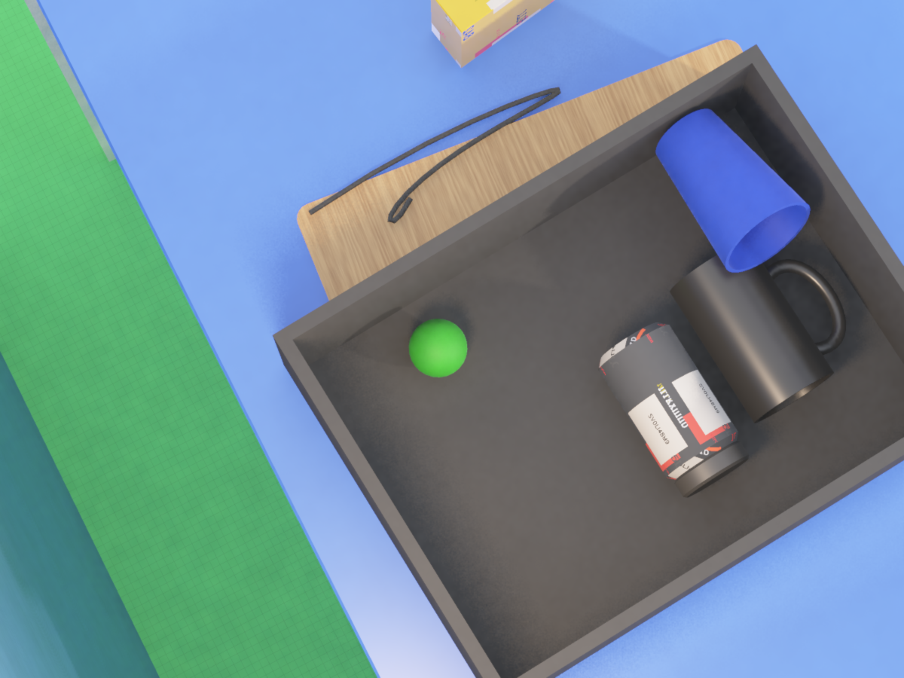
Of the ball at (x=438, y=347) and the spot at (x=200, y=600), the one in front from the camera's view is the ball at (x=438, y=347).
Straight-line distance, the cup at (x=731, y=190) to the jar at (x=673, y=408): 0.16 m.
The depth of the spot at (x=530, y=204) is 1.84 m.
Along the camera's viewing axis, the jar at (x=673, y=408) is 1.84 m out.
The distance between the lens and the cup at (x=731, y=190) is 1.81 m.
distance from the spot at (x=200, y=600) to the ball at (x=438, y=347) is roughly 0.94 m
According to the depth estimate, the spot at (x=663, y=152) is 1.85 m from the camera.
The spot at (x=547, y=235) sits 1.93 m from the camera.
